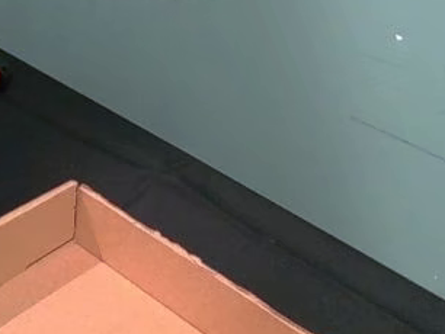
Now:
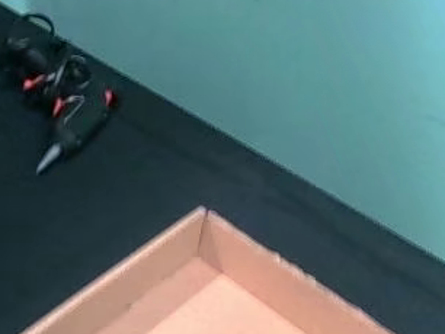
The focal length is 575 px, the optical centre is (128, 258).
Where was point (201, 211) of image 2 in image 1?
[72, 184]
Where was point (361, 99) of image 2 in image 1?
[283, 101]
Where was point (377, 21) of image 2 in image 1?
[295, 16]
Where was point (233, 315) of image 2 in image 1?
[109, 307]
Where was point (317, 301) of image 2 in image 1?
[204, 285]
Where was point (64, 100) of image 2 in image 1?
out of view
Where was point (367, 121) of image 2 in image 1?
[290, 124]
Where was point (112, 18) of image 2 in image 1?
[33, 24]
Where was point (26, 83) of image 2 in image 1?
out of view
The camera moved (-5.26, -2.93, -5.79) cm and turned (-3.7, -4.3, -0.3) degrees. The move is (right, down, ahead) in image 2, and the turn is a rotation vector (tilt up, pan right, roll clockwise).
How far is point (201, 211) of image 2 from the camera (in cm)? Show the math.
Match in image 1: (72, 184)
Lens distortion: small
Without the rotation = (72, 184) rotated by (3.7, 4.3, 0.3) degrees = (115, 146)
Parallax in x = 115 - 201 = -86 px
Pixels from centre = 115 - 128 = -13 px
Depth = (focal length * move right - pixels from centre * move ahead) / parallax = (575 * (-5.26) - (-13) * (-5.79)) / (-86) = (-3024.5 - 75.27) / (-86) = -3099.77 / (-86) = 36.0 cm
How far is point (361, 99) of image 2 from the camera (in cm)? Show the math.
Match in image 1: (283, 101)
Lens distortion: small
Without the rotation = (283, 101) rotated by (3.7, 4.3, 0.3) degrees = (335, 57)
Parallax in y = 57 - 99 = -42 px
Pixels from centre = 57 - 258 = -201 px
Depth = (focal length * move down - pixels from centre * move ahead) / parallax = (575 * (-2.93) - (-201) * (-5.79)) / (-42) = (-1684.75 - 1163.79) / (-42) = -2848.54 / (-42) = 67.8 cm
